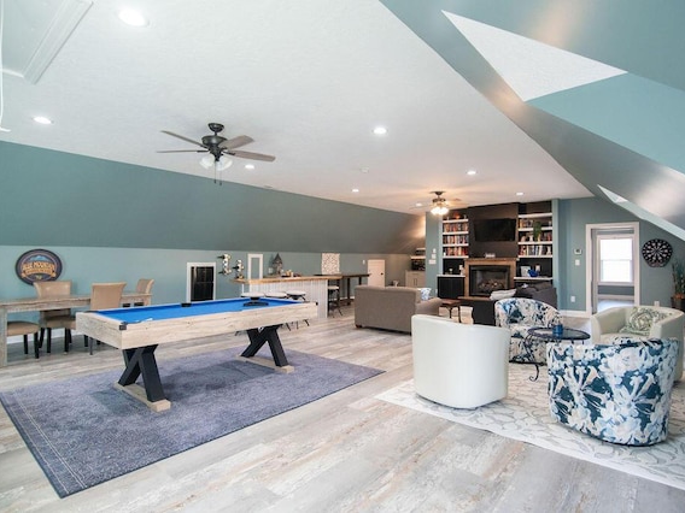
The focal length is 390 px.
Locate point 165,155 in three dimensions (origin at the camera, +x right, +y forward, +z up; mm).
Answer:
(-2426, 5466, 1389)

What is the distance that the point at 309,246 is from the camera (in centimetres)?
1017

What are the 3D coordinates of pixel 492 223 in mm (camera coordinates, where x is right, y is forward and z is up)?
(3739, 9482, 825)

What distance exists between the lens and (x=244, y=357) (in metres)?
4.97

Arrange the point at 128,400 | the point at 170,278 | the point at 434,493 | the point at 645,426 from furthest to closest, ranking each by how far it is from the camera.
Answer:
the point at 170,278 > the point at 128,400 > the point at 645,426 > the point at 434,493

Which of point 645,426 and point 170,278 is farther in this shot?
point 170,278

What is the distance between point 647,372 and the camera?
2526mm

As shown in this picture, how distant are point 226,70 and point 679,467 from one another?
404 centimetres

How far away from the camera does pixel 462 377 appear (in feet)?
10.5

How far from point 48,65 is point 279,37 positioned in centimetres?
178

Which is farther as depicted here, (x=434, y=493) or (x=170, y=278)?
(x=170, y=278)

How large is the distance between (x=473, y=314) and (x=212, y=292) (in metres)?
5.33

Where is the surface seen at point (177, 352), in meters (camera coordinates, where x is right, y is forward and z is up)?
(-2.25, 5.44, -1.32)

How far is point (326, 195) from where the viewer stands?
8375 millimetres

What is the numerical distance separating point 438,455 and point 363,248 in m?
9.27

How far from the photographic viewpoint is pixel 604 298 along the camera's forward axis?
11670 millimetres

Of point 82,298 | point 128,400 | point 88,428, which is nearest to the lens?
point 88,428

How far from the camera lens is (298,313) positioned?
4390 millimetres

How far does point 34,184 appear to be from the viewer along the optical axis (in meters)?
5.56

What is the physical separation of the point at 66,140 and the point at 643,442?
641cm

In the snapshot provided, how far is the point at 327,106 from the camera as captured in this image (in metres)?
3.56

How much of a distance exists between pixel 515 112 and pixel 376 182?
4149 millimetres
